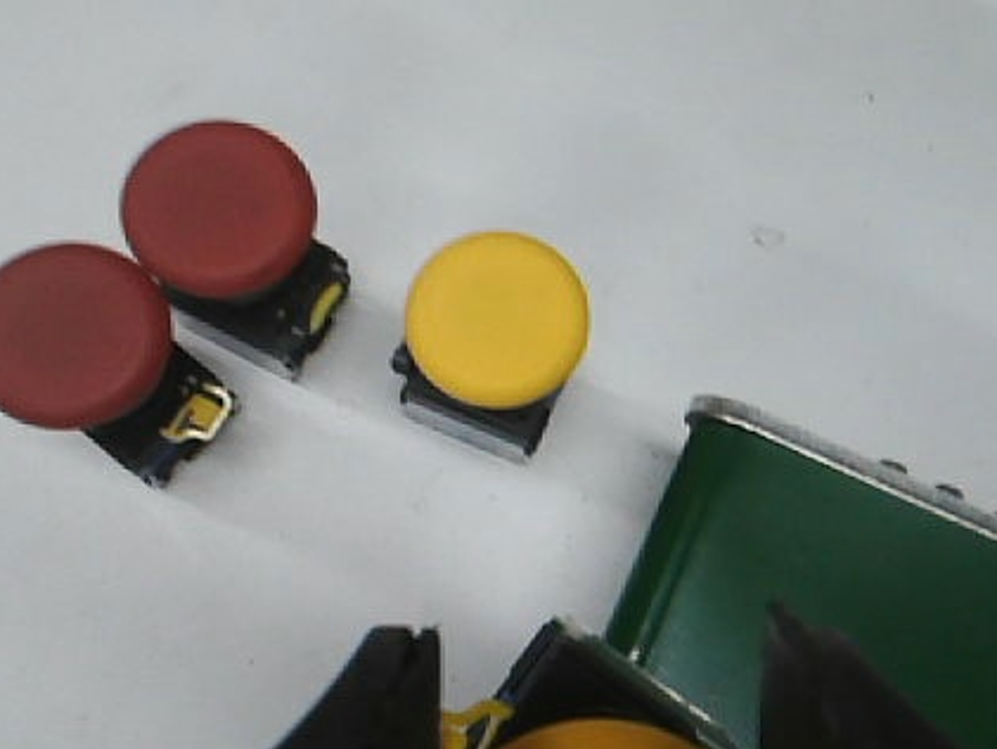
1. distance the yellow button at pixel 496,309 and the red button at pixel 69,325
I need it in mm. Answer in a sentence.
From the yellow button at pixel 496,309 to the red button at pixel 69,325 it is 84 mm.
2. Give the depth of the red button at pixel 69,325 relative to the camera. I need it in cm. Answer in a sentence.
In this image, the depth of the red button at pixel 69,325 is roughly 23.1 cm.
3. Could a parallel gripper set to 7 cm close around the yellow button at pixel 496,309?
yep
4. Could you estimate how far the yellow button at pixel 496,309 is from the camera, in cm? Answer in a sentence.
The distance between the lens and the yellow button at pixel 496,309 is 24.3 cm.
